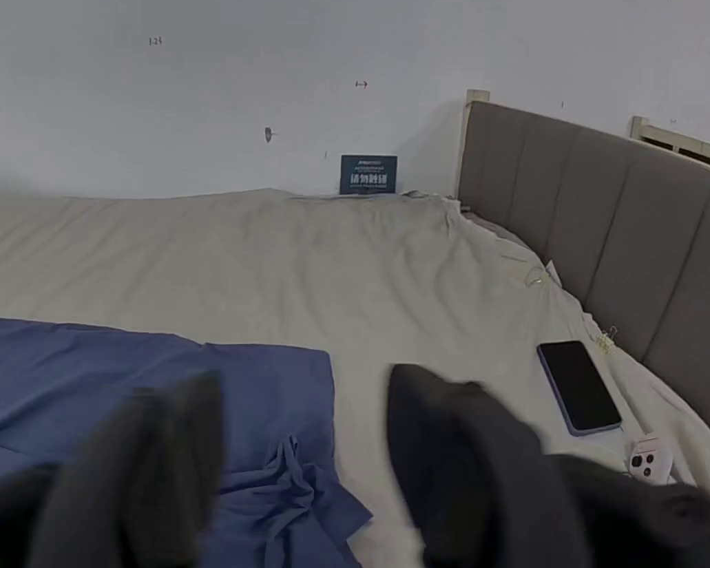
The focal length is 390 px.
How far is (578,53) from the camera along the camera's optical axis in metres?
1.077

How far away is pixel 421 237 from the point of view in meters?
0.856

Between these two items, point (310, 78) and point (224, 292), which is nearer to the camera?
point (224, 292)

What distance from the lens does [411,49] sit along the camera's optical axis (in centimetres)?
100.0

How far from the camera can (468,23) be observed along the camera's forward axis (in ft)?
3.220

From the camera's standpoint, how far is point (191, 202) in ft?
3.286

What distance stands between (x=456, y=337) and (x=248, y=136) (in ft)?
2.737

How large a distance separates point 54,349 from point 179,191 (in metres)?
0.768

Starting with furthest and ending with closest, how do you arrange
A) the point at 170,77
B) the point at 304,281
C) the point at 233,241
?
the point at 170,77
the point at 233,241
the point at 304,281

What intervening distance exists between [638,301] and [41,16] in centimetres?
160.0

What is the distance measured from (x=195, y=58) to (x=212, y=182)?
37.9 centimetres

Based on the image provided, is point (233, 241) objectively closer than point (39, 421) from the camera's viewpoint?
No

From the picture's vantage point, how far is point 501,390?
485 millimetres

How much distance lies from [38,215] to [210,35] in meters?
0.706

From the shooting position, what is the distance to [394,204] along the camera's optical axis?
1080 mm

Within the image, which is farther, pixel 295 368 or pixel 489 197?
pixel 489 197

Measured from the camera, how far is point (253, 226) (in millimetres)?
875

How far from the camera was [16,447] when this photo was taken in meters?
0.305

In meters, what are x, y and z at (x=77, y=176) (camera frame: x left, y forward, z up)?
(0.882, 0.999, 0.307)

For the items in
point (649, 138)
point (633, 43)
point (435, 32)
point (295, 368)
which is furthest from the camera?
point (649, 138)

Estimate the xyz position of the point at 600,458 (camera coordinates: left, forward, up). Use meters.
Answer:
(-0.290, 0.389, -0.219)

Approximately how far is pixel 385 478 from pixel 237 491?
0.478 feet

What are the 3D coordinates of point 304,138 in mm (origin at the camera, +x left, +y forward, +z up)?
(145, 1085, 425)
